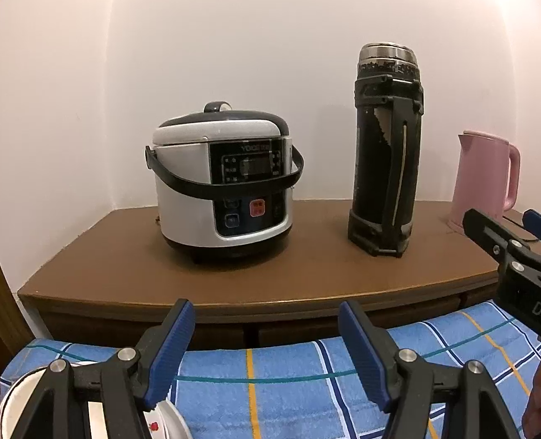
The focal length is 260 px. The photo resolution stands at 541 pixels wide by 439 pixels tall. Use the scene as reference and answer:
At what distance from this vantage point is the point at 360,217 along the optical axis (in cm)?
40.4

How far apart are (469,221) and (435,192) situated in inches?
27.36

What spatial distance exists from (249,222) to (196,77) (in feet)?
1.430

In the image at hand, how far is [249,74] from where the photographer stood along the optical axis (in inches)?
21.52

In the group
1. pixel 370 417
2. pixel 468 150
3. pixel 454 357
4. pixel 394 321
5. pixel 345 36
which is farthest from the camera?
pixel 345 36

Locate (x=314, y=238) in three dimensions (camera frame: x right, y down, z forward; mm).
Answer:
(76, 32, 439)

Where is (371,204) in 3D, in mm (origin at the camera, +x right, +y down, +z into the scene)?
(157, -25, 377)

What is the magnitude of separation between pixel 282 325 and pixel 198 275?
129 mm

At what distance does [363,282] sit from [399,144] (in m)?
0.192

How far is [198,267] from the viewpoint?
34.9 cm

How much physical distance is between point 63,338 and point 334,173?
0.696 meters

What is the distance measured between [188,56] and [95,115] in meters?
0.274

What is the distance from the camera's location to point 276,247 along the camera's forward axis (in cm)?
40.7

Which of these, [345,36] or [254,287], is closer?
[254,287]

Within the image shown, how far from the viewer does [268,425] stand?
0.174 meters

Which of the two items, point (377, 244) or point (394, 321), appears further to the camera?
point (377, 244)

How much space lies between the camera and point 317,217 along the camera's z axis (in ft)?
1.746

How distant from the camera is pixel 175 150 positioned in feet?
0.947

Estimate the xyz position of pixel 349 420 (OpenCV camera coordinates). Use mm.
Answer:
(75, 184, 173)

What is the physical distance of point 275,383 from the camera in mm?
219

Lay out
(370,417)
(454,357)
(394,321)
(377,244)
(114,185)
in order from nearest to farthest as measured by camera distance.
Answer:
1. (370,417)
2. (454,357)
3. (394,321)
4. (377,244)
5. (114,185)

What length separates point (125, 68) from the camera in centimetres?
49.7

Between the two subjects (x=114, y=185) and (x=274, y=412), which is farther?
(x=114, y=185)
